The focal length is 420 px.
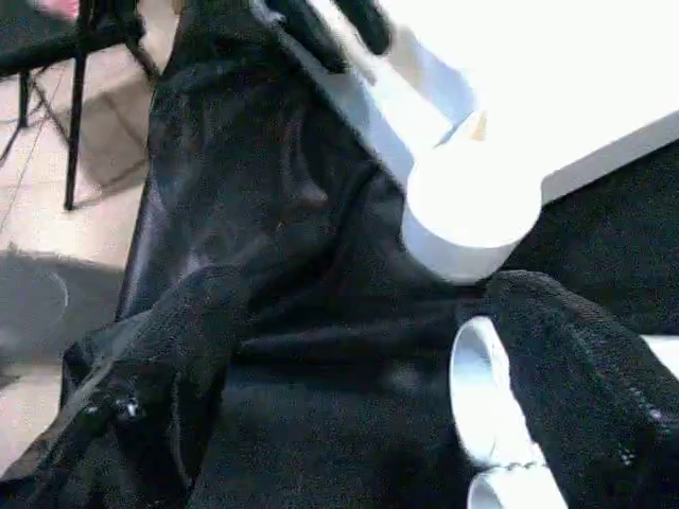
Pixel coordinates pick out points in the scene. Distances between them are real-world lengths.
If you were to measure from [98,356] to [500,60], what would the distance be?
0.28m

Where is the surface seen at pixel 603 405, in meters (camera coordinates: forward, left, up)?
(0.063, -0.039, -0.022)

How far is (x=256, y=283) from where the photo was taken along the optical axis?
20.1 centimetres

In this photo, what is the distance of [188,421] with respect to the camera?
0.232 feet

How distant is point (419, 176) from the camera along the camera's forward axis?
0.19 metres

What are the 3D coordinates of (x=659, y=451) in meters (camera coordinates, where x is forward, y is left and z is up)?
(0.055, -0.042, -0.025)

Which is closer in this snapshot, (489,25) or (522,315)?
(522,315)

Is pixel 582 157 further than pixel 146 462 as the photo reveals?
Yes

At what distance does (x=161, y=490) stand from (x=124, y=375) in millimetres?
20

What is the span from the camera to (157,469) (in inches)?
2.57

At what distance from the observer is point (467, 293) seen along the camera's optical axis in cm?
20.0

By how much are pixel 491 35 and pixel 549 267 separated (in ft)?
0.56

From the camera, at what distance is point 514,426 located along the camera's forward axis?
0.457 ft

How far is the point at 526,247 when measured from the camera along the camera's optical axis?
21.2cm

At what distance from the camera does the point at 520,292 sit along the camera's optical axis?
8.6 cm

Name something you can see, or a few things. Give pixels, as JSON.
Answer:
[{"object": "stand", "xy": [75, 98]}]
